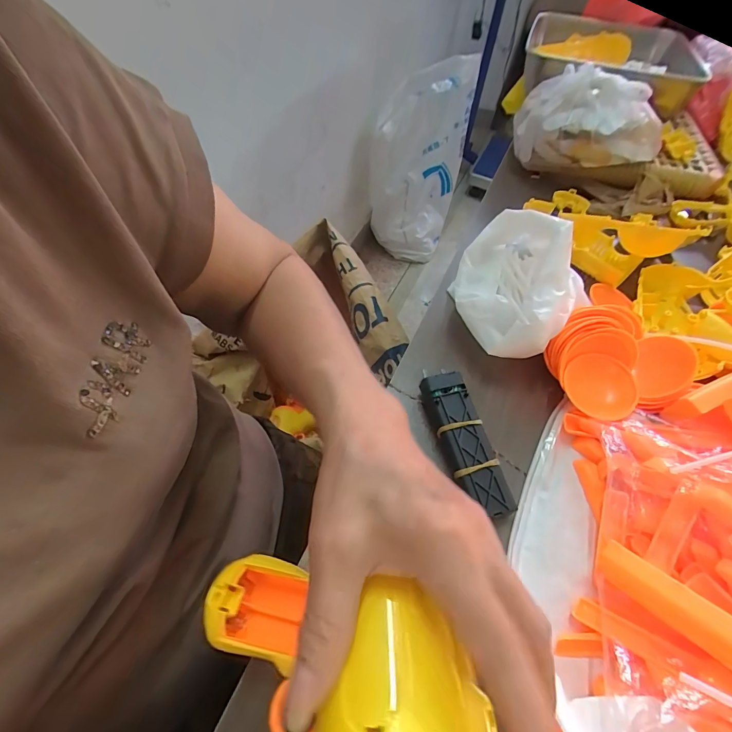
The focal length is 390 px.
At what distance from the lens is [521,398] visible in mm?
325

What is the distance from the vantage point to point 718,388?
10.92 inches

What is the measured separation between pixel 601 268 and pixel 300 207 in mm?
940

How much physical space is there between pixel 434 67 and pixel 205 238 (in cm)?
142.0

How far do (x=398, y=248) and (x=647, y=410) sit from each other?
3.965ft

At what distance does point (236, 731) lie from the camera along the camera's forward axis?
0.202m

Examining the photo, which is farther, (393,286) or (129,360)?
(393,286)

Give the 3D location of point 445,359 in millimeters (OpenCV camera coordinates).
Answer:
(72, -6, 350)

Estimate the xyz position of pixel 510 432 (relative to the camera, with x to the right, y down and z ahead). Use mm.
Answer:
(115, 53, 308)

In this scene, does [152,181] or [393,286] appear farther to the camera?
[393,286]

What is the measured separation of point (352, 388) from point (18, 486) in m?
0.143

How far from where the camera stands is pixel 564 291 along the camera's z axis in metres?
0.315

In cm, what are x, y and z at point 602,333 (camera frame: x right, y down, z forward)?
(18.3, -2.5, 29.9)

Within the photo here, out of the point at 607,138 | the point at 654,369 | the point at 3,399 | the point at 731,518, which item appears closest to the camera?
the point at 3,399

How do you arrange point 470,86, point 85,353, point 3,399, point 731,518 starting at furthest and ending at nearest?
point 470,86
point 731,518
point 85,353
point 3,399

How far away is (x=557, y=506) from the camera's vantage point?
0.916 feet

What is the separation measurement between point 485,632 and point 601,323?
25.4cm

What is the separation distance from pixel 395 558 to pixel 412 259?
138.7 cm

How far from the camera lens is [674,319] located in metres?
0.369

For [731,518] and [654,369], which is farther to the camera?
[654,369]

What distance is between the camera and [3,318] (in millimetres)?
139

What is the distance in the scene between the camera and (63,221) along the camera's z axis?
0.523ft

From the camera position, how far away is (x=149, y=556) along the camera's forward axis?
0.710 ft
